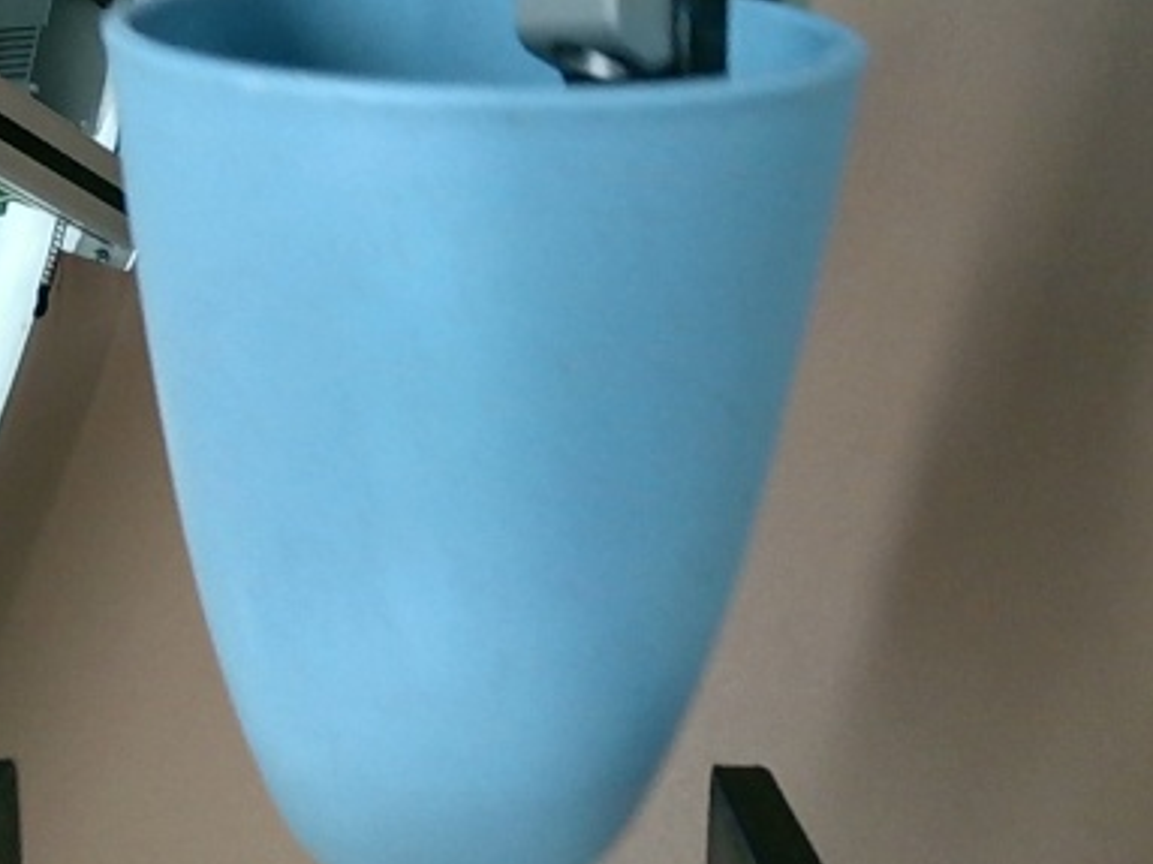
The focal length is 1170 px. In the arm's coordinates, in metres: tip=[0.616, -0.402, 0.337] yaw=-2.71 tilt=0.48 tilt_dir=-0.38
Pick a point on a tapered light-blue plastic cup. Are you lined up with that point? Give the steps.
Tapered light-blue plastic cup: pixel (483, 444)
Spot straight below the gripper: (385, 783)
Error right in the picture: about 0.026 m
Error up in the picture: about 0.044 m
Picture right, in the arm's axes = (cos(yaw), sin(yaw)) = (cos(-2.71), sin(-2.71)) = (-0.908, -0.418)
Picture up, in the arm's axes = (-sin(yaw), cos(yaw)) = (0.418, -0.908)
Move = error right * picture right + error up * picture up = 0.026 * (-0.908, -0.418) + 0.044 * (0.418, -0.908) = (-0.005, -0.051) m
Target = tip + move = (0.616, -0.402) + (-0.005, -0.051) = (0.611, -0.453) m
Length of the move = sqrt((-0.005)^2 + (-0.051)^2) = 0.051 m
Lined up (within 0.02 m)? 0.051 >= 0.02, so no
